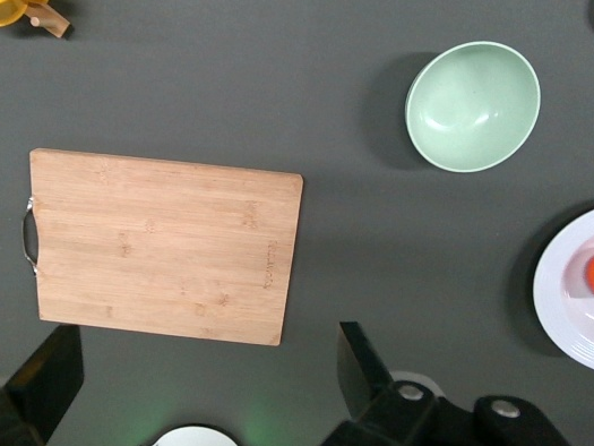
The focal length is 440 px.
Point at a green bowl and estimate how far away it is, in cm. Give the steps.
Location: (473, 102)
Endpoints: (472, 42), (472, 171)
Size in the image = 171 - 42 = 129 px
Actual size ≈ 13.4 cm
Depth = focal length × actual size / size in the image = 440 × 13.4 / 129 = 45.7 cm
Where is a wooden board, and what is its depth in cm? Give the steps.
Location: (156, 246)
Endpoints: (37, 234), (291, 260)
Size in the image = √((291 - 37)² + (260 - 234)²) = 255 px
Actual size ≈ 32.6 cm
Depth = focal length × actual size / size in the image = 440 × 32.6 / 255 = 56.3 cm
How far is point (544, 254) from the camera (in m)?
0.535
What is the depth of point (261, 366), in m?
0.614
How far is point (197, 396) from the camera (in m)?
0.634
